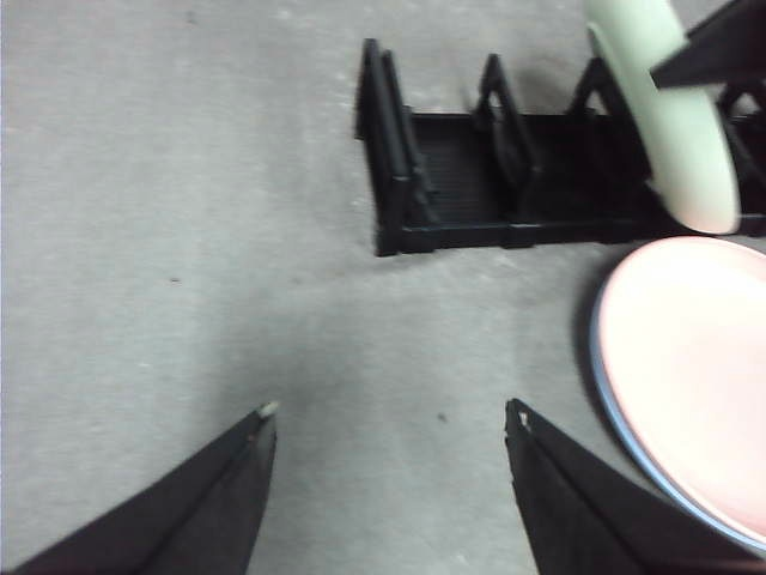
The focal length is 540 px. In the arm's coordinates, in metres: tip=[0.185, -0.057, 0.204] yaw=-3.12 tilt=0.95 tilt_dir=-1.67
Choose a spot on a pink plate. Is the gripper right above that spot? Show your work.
Pink plate: at (679, 314)
Spot straight below the gripper: (339, 548)
Error right in the picture ≈ 0.232 m
Error up in the picture ≈ 0.152 m
Picture right, in the arm's axes = (cos(yaw), sin(yaw)) = (cos(-3.12), sin(-3.12)) = (-1.000, -0.022)
Picture up, in the arm's axes = (-sin(yaw), cos(yaw)) = (0.022, -1.000)
Move = error right × picture right + error up × picture up = 0.232 × (-1.000, -0.022) + 0.152 × (0.022, -1.000) = (-0.229, -0.157) m
New position = tip + move = (0.185, -0.057) + (-0.229, -0.157) = (-0.044, -0.214) m
Length of the move = √((-0.229)² + (-0.157)²) = 0.278 m
Lined up (within 0.02 m)? 0.278 ≥ 0.02, so no
